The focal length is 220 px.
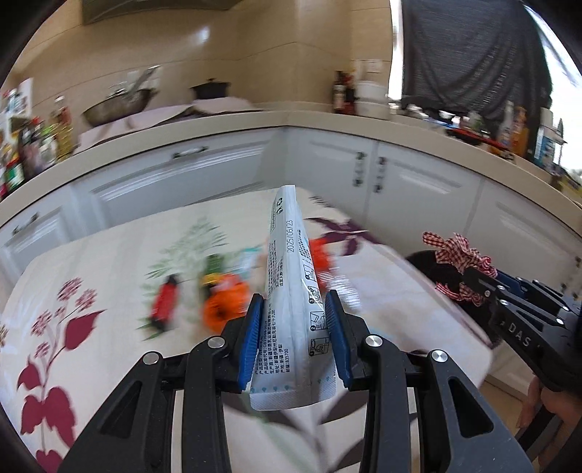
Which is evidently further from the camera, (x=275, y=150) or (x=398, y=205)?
(x=275, y=150)

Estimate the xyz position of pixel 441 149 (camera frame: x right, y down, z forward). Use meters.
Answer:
(0.375, -0.243, 0.442)

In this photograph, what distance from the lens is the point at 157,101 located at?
0.795m

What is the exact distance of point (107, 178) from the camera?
0.439 m

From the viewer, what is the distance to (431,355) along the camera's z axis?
61 mm

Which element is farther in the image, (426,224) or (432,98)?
(432,98)

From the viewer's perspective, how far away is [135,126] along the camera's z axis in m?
0.477

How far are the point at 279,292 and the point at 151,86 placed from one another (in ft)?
3.895

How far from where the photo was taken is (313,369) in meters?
0.087

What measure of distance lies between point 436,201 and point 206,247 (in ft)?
1.941

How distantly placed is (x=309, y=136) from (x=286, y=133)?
0.124 m

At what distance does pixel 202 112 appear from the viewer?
0.595 meters

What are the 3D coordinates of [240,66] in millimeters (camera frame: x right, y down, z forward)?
(-315, -1045, 971)

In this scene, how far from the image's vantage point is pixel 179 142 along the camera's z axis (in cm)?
55.8

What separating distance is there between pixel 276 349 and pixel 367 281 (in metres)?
0.197

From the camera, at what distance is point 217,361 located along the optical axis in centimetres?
6.6

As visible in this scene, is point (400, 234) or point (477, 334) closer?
point (477, 334)

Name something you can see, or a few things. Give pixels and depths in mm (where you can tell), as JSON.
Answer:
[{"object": "dark lidded pot", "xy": [210, 89], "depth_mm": 743}, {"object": "cream floral tablecloth", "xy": [72, 291]}, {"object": "steel mixing bowl", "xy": [116, 107]}, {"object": "dark grey curtain", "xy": [472, 54]}]
